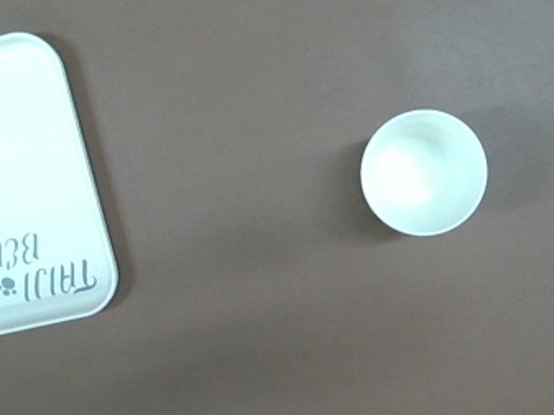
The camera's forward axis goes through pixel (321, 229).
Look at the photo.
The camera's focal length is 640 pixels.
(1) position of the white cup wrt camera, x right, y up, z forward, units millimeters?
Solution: (74, 42, 456)
